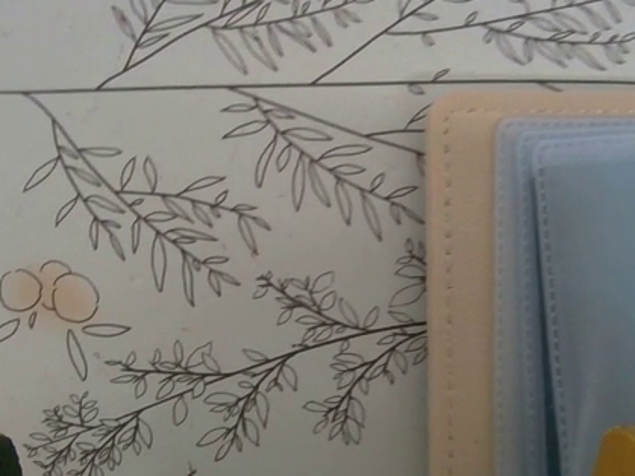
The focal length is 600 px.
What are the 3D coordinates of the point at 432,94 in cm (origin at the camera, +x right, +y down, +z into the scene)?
(2.1, -2.7, 11.2)

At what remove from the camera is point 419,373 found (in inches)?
4.43

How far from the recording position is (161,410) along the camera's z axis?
11.1 centimetres

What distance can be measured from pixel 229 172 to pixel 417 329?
0.150ft

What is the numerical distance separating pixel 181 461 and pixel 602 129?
0.099 m

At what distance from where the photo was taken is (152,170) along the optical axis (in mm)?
111

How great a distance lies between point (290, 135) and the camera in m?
0.111

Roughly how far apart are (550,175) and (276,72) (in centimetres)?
5.3

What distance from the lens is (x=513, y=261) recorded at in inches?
4.32

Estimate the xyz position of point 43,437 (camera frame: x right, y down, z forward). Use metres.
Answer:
(-0.052, 0.038, 0.111)

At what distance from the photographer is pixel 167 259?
4.37 inches

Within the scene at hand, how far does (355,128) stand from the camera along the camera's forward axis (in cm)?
11.1

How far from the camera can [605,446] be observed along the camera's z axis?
92mm

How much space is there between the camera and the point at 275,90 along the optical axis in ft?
0.364

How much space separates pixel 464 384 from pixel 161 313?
58 millimetres

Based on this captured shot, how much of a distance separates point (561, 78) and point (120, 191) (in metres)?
0.085

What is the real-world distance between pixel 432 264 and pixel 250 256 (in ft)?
0.111

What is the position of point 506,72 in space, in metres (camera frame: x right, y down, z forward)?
(0.035, -0.031, 0.112)
